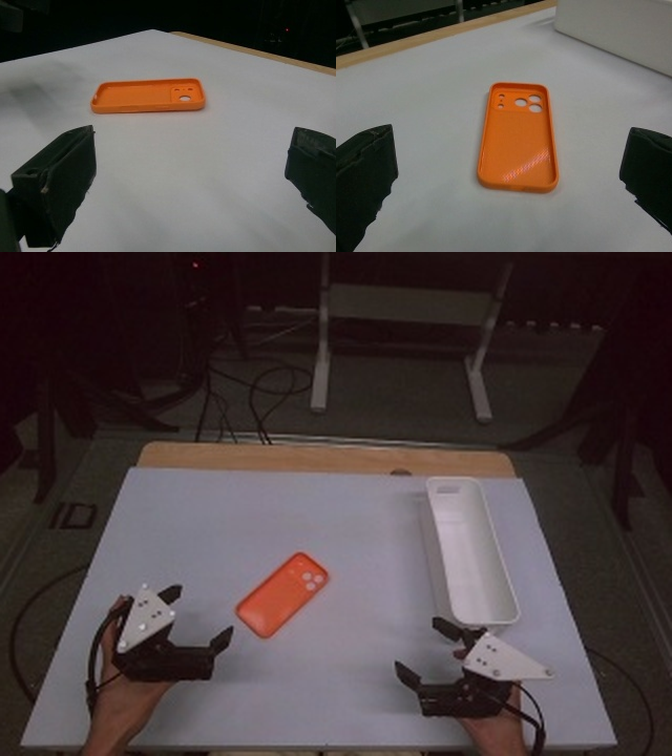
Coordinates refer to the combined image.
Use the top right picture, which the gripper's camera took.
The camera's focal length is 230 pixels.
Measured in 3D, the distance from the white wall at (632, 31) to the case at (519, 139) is 10.3 in.
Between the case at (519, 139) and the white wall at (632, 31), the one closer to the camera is the case.
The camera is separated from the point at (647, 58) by 14.2 in.
